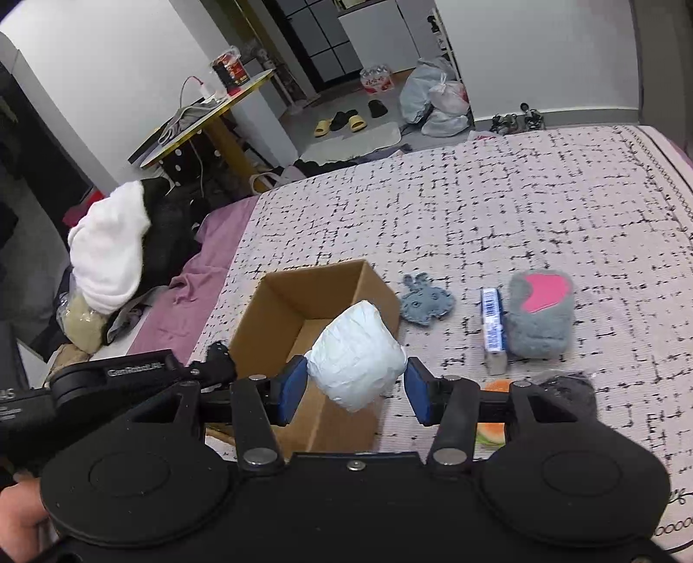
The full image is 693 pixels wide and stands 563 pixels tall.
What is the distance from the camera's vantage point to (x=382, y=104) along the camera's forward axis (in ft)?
6.377

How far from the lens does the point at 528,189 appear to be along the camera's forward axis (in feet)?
1.373

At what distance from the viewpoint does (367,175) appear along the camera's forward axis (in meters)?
0.624

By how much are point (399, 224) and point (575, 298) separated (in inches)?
11.33

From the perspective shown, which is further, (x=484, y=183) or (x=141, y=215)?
(x=141, y=215)

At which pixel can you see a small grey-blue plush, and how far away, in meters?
(427, 299), 0.357 meters

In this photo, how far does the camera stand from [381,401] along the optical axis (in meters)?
0.307

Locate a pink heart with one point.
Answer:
(546, 290)

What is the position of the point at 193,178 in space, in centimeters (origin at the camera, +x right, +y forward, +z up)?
(-78.3, 136.1, 51.6)

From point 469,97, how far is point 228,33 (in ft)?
8.125

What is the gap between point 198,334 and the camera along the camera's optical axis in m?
0.560

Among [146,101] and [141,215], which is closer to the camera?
[141,215]

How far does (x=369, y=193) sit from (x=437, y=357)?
36.4cm

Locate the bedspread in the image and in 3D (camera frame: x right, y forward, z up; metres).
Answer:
(520, 208), at (0.232, 0.407, 0.110)

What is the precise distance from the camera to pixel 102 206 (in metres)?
0.649

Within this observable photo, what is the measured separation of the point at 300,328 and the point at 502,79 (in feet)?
4.595

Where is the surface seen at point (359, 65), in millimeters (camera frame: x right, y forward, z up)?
(31, 2645, 2159)

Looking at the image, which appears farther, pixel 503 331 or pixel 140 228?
pixel 140 228

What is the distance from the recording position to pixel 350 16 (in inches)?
73.12

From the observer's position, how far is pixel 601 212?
13.36 inches

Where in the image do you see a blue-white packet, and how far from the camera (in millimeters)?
(492, 331), 266 millimeters
